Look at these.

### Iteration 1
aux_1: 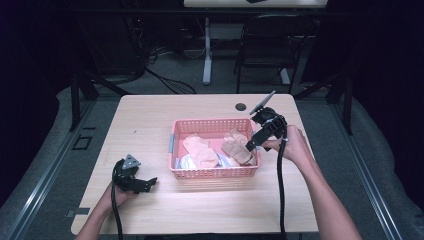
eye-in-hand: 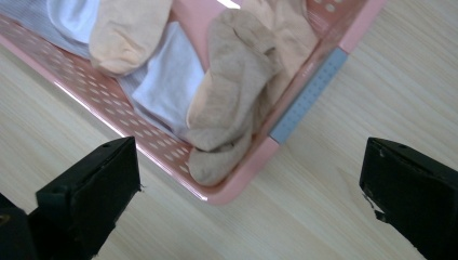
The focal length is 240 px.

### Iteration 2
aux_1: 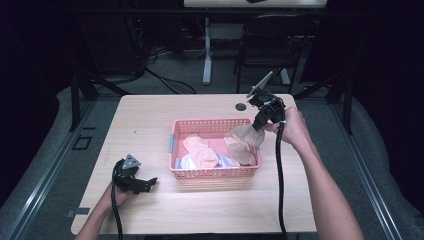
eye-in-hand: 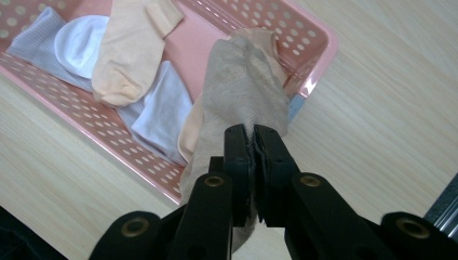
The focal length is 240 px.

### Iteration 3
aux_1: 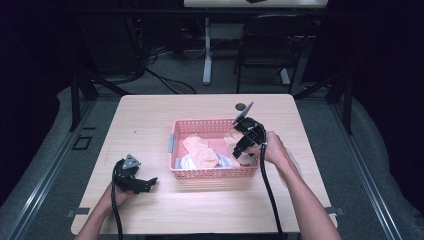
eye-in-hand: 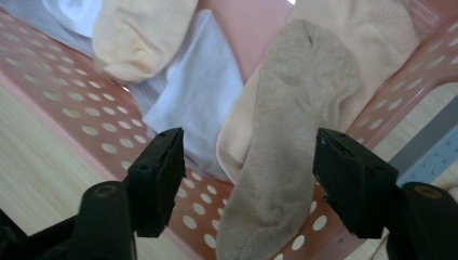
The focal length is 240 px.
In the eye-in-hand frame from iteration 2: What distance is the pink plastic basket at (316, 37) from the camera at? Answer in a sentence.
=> It's roughly 22.7 centimetres from the lens.
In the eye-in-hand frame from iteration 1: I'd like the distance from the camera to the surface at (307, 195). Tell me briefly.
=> Estimated at 24.6 centimetres.
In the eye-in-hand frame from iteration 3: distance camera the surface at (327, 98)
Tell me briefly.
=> Looks like 15.8 centimetres.
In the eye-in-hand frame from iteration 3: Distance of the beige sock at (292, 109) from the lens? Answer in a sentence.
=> I'd say 16.0 centimetres.
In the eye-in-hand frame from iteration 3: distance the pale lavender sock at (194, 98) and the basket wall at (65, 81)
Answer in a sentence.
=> That's roughly 8.5 centimetres.
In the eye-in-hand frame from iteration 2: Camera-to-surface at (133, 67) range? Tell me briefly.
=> Looks like 26.6 centimetres.
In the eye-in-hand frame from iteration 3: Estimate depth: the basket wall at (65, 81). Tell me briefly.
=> Roughly 15.3 centimetres.
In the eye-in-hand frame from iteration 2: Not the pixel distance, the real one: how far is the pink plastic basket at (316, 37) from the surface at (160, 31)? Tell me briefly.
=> Looks like 18.2 centimetres.
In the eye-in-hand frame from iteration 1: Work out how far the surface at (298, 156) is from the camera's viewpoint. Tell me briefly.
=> Maybe 24.6 centimetres.
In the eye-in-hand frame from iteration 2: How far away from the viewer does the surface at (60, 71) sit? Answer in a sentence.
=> That's 28.0 centimetres.
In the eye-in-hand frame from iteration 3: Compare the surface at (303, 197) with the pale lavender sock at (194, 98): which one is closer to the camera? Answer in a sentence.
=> The surface at (303, 197) is closer.
